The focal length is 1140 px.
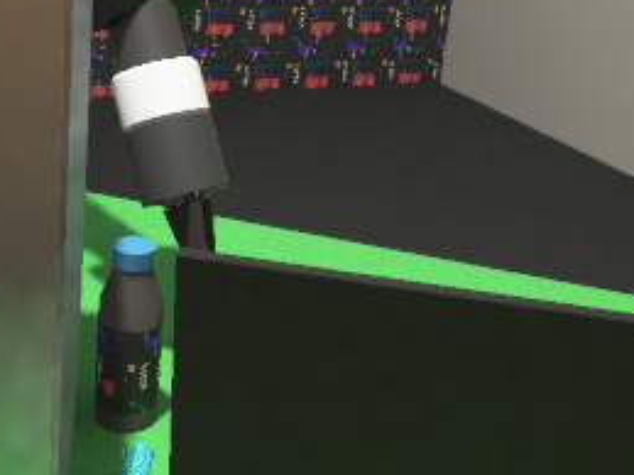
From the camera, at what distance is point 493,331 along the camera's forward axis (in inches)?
22.22

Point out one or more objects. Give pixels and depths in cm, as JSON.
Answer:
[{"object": "bottle", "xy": [128, 339], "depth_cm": 76.8}, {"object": "laptop", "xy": [498, 454], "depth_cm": 60.1}]

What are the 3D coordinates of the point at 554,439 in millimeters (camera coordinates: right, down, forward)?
(120, 102, 592)

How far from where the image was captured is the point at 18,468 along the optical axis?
0.59m

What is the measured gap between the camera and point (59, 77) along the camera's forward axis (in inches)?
20.34

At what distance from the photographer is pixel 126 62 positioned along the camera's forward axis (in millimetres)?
829

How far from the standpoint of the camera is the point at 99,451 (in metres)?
0.77

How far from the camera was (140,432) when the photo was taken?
80.1 centimetres

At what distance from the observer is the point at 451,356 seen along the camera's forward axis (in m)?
0.57

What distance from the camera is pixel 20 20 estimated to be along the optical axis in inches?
19.84

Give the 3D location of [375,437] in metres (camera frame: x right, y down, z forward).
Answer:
(0.030, 0.104, 0.607)
